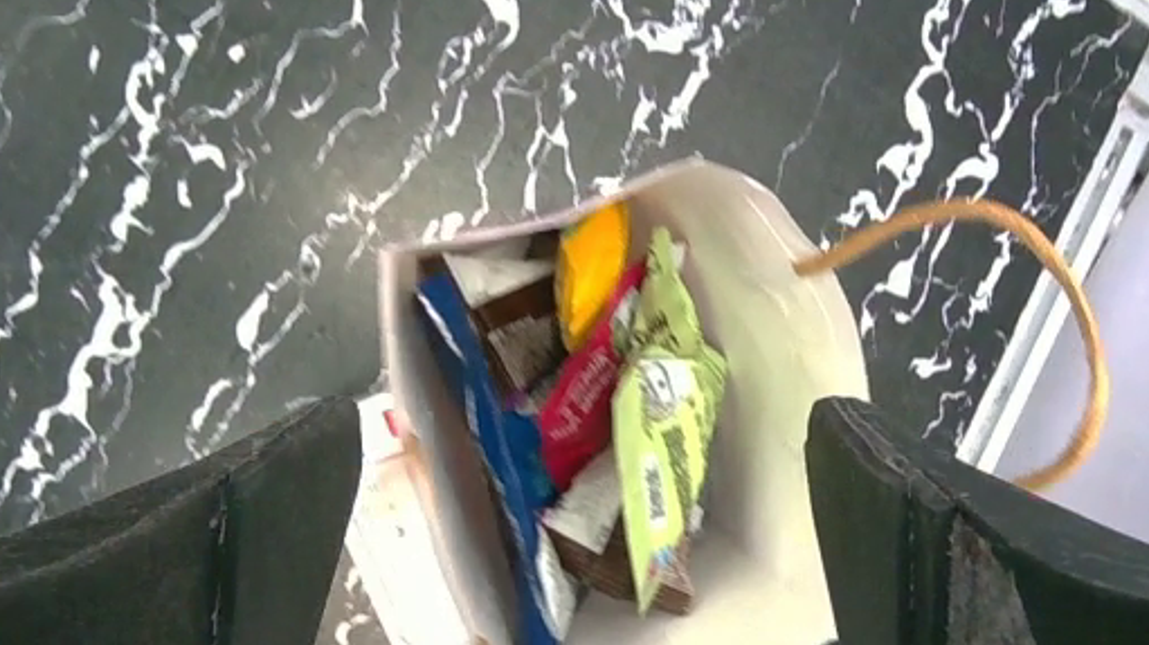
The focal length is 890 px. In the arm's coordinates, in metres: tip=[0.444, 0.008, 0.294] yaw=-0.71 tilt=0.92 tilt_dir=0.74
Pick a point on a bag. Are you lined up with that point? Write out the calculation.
Bag: at (779, 349)
Going straight down, the gripper lands at: (517, 373)
Gap right in the picture ≈ 0.079 m
Gap up in the picture ≈ 0.010 m
Picture right, in the arm's axes = (cos(yaw), sin(yaw)) = (cos(-0.71), sin(-0.71)) = (0.758, -0.652)
Picture up, in the arm's axes = (-sin(yaw), cos(yaw)) = (0.652, 0.758)
Move = gap right × picture right + gap up × picture up = 0.079 × (0.758, -0.652) + 0.010 × (0.652, 0.758) = (0.066, -0.044) m
Target = tip + move = (0.444, 0.008) + (0.066, -0.044) = (0.510, -0.036) m
Length of the move = √(0.066² + (-0.044)²) = 0.079 m
Lined up (within 0.02 m)? 0.079 ≥ 0.02, so no
